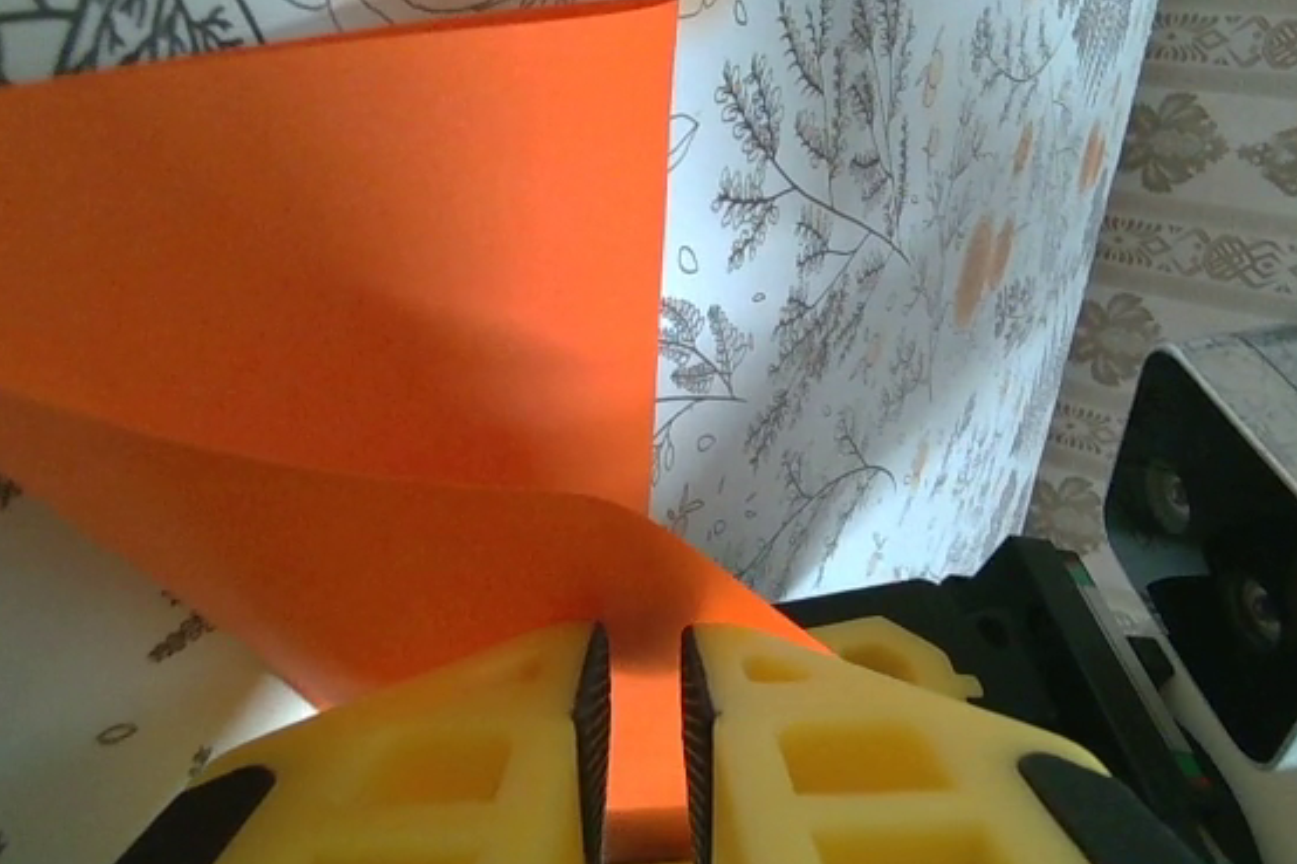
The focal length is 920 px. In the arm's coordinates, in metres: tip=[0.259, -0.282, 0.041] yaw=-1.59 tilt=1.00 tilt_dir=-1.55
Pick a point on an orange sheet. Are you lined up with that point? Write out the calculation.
Orange sheet: pixel (296, 310)
Going straight down, the gripper lands at: (628, 655)
Error right in the picture ≈ -0.018 m
Error up in the picture ≈ 0.041 m
Picture right, in the arm's axes = (cos(yaw), sin(yaw)) = (cos(-1.59), sin(-1.59)) = (-0.019, -1.000)
Picture up, in the arm's axes = (-sin(yaw), cos(yaw)) = (1.000, -0.019)
Move = error right × picture right + error up × picture up = -0.018 × (-0.019, -1.000) + 0.041 × (1.000, -0.019) = (0.041, 0.017) m
Goal = tip + move = (0.259, -0.282) + (0.041, 0.017) = (0.300, -0.265) m
Distance to move = √(0.041² + 0.017²) = 0.044 m
Lined up (within 0.02 m)? 0.044 ≥ 0.02, so no
